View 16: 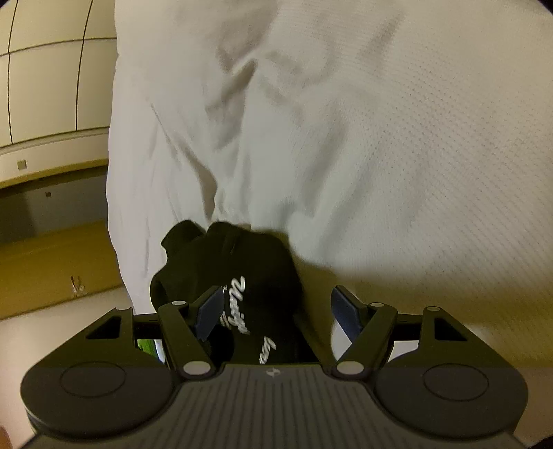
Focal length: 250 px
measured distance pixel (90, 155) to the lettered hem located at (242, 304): 2.365 m
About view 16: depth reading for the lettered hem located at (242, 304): 0.190 m
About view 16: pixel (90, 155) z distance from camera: 1.760 m
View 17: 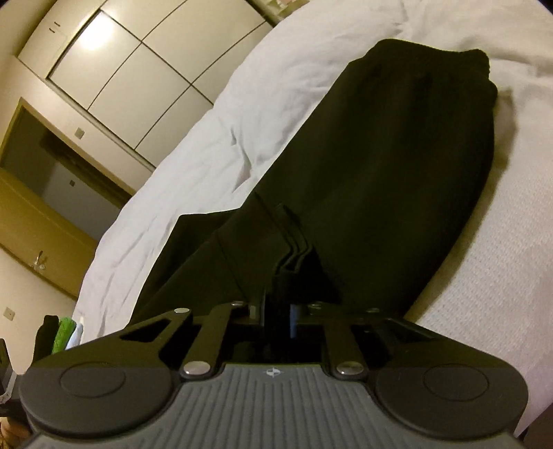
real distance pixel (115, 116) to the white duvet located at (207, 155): 2.022 m
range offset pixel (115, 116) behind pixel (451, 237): 1.718 m
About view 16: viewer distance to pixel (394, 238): 0.151 m
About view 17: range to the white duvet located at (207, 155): 0.564 m
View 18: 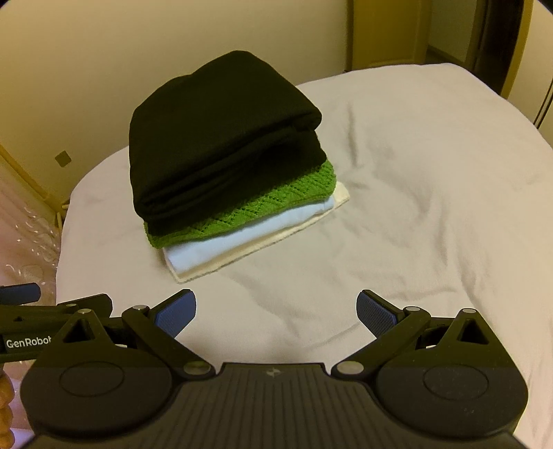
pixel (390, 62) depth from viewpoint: 1.452 m
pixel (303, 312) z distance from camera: 0.357 m
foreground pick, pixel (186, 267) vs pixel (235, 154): pixel (235, 154)
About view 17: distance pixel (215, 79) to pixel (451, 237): 2.357 m
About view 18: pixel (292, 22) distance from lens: 1.102 m
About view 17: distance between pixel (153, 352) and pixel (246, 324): 0.036 m
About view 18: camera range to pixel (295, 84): 1.485 m
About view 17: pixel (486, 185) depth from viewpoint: 0.112 m
